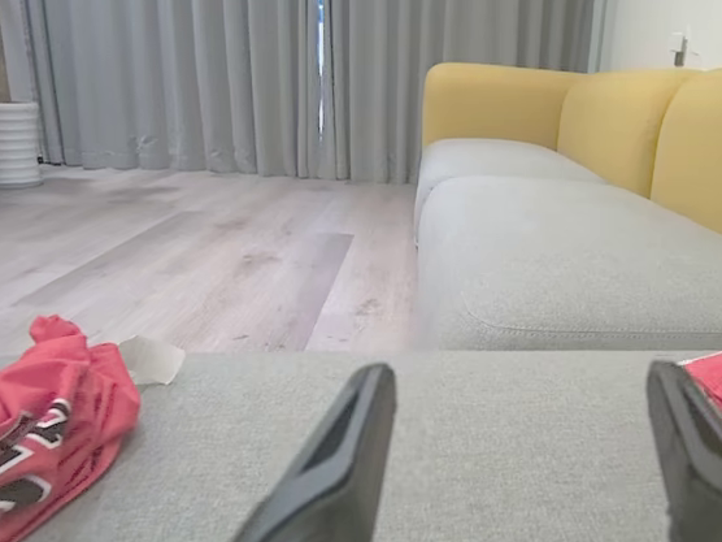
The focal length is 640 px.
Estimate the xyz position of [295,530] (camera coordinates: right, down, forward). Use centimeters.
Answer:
(-0.7, 3.0, 7.3)

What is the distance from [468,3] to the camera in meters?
3.566

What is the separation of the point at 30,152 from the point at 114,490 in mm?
3234

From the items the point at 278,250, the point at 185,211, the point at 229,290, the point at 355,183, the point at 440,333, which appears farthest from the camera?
the point at 355,183

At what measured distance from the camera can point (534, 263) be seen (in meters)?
0.798

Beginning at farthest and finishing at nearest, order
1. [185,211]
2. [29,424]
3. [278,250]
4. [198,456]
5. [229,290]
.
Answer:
[185,211], [278,250], [229,290], [198,456], [29,424]

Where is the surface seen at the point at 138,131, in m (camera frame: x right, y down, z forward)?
(-1.168, -0.742, 3.889)

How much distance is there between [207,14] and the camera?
145.83 inches

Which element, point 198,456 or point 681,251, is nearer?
point 198,456

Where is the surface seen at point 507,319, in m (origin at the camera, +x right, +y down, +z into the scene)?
(0.157, 0.051, 0.676)

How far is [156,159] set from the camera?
3924 mm

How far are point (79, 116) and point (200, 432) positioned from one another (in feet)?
12.709

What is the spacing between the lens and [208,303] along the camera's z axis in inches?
68.82

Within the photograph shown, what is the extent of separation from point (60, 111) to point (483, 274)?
11.918 feet

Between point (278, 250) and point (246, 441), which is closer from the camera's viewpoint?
point (246, 441)

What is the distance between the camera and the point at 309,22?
3.673 m

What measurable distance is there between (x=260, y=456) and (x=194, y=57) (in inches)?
146.62

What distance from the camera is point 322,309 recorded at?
1.710 meters

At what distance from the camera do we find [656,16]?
8.201ft

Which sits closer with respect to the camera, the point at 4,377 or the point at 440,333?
the point at 4,377

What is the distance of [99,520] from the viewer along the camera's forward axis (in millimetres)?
305

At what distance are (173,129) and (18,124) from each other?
0.853 meters

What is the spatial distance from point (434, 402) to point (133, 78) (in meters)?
3.794
